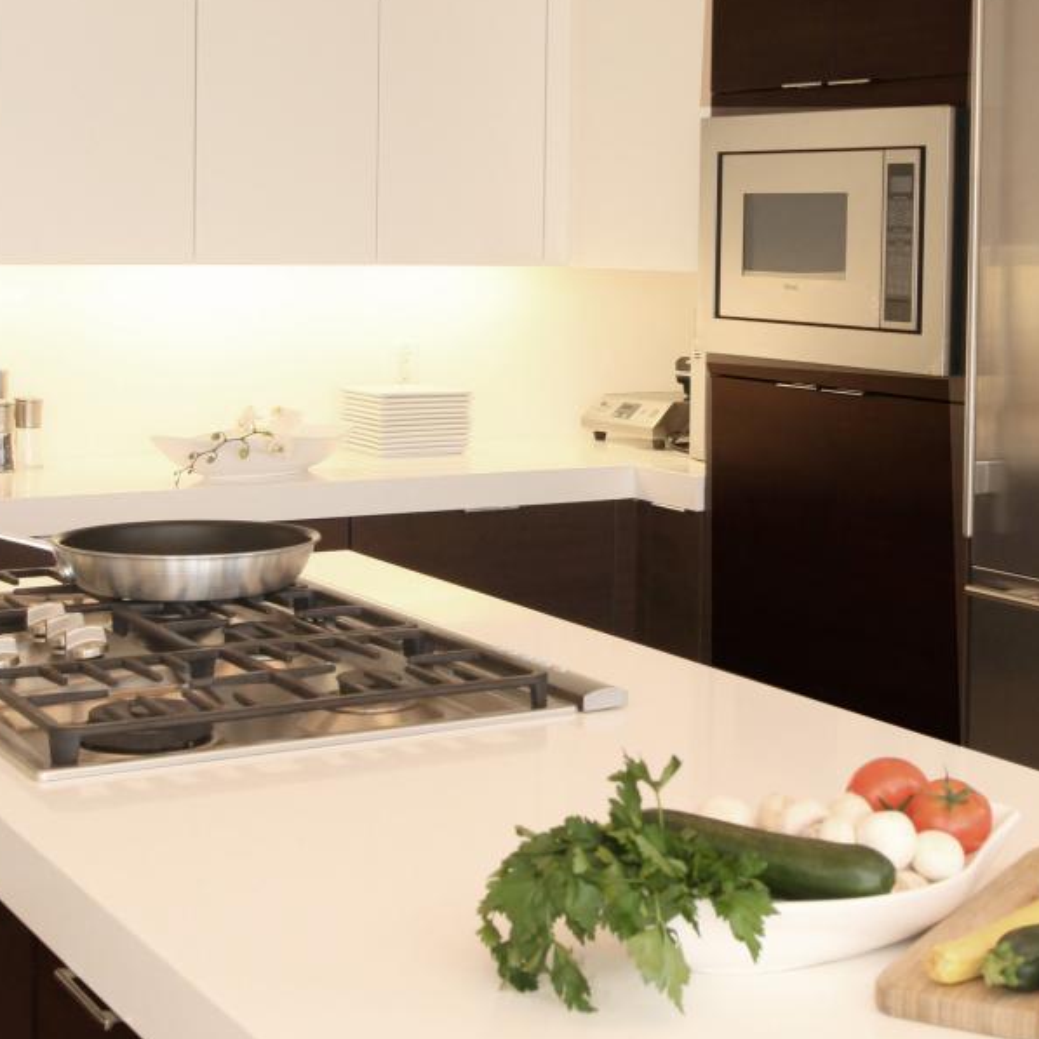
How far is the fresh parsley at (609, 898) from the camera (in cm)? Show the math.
Edge pixels: (502, 985), (715, 840)
Real span ~ 15.9 cm
Span in pixels = sqrt((715 - 502)**2 + (985 - 840)**2) = 258 px
Focal length ~ 2330 px
Distance from the camera = focal length * real span / span in pixels = 2330 * 15.9 / 258 = 143.6 cm
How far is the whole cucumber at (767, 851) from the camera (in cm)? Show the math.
Edge pixels: (666, 826), (895, 868)
Real span ~ 15.4 cm
Span in pixels = sqrt((895 - 666)**2 + (868 - 826)**2) = 233 px
Distance from the camera = focal length * real span / span in pixels = 2330 * 15.4 / 233 = 154.0 cm
